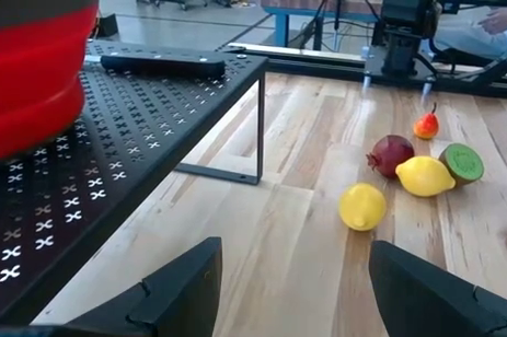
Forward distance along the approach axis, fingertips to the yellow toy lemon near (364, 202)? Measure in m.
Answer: 0.211 meters
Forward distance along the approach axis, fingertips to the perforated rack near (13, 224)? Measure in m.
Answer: 0.035 meters
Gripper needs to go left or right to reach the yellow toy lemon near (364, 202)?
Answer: right
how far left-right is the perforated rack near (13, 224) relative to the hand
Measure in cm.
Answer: 11.4 centimeters left
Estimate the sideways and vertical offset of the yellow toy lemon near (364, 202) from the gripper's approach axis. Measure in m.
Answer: 0.078 meters right, 0.058 meters down
